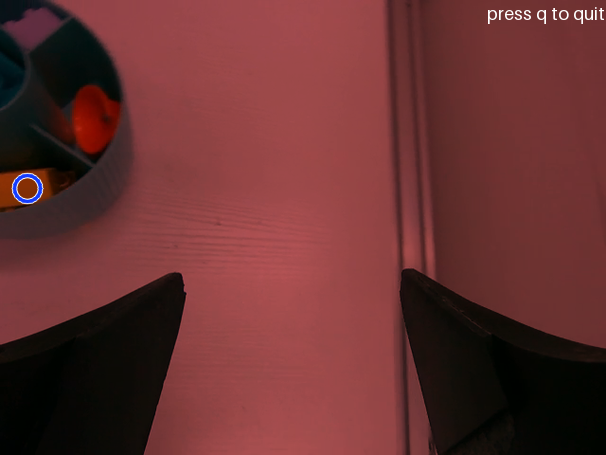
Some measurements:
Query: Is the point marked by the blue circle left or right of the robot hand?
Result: left
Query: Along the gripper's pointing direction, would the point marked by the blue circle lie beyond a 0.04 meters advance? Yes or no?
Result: yes
